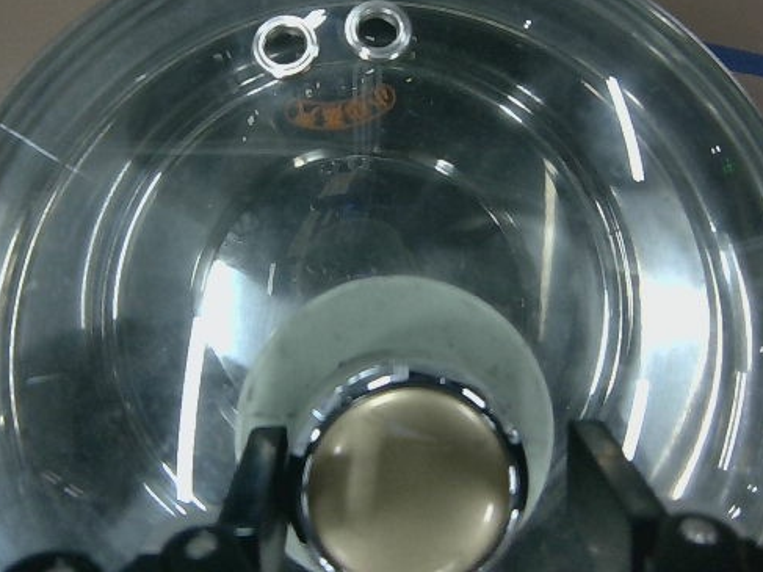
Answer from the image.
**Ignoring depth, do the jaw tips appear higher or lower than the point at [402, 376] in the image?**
In the image, the jaw tips appear lower than the point at [402, 376].

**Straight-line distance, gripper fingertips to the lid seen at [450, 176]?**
It measures 8.3 cm.

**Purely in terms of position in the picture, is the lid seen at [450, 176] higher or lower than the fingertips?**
The lid seen at [450, 176] is higher in the picture.

